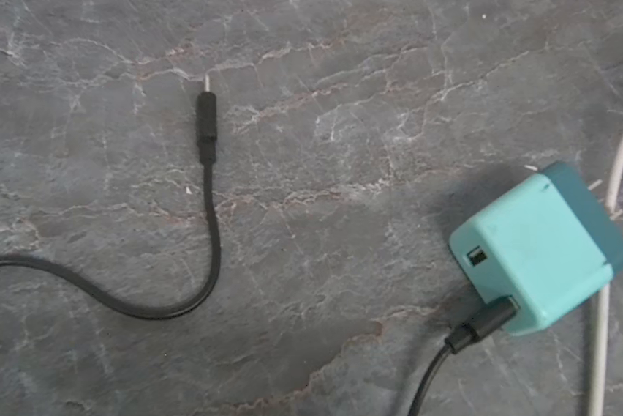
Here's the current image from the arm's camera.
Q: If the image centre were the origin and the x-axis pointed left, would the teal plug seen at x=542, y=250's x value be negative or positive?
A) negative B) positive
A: A
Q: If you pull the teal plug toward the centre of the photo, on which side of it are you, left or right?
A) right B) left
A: B
